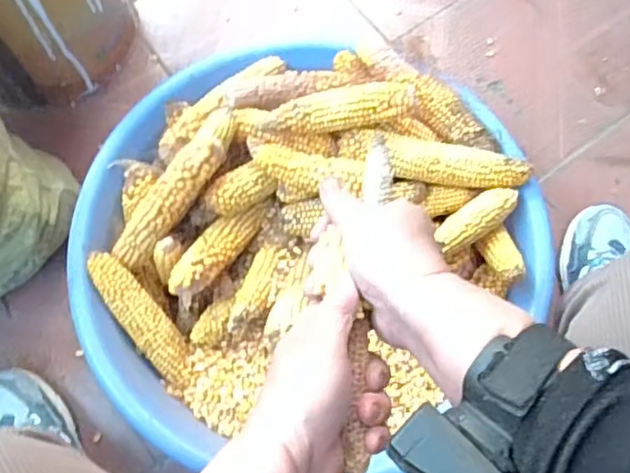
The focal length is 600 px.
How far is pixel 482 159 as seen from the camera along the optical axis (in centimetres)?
61.3

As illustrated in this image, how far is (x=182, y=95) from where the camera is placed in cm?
67.9

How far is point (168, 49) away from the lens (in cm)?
89.7

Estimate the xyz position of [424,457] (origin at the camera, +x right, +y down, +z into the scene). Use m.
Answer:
(0.055, 0.111, 0.303)

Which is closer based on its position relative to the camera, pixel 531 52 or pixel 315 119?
pixel 315 119

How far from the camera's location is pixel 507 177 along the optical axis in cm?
61.7

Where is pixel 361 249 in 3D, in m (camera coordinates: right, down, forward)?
(0.029, 0.008, 0.379)

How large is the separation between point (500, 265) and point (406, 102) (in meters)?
0.19

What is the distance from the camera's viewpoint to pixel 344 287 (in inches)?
14.51

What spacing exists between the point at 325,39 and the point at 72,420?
0.63m

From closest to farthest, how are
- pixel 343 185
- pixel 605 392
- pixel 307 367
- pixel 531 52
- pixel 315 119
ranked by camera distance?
pixel 605 392 < pixel 307 367 < pixel 343 185 < pixel 315 119 < pixel 531 52

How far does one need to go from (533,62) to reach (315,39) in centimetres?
32.6

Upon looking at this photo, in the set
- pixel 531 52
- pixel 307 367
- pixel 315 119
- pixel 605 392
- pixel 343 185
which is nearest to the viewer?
pixel 605 392

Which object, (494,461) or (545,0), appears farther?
(545,0)

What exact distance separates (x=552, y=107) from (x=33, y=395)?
0.78 meters

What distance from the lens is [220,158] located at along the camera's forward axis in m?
0.59

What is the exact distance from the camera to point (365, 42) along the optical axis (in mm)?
906

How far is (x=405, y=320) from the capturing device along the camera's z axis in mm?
346

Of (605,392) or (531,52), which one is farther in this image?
(531,52)

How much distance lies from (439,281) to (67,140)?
726 millimetres

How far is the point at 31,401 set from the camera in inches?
26.52

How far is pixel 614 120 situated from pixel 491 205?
37.9 cm

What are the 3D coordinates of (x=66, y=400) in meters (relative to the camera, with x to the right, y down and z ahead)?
(-0.300, 0.197, 0.725)
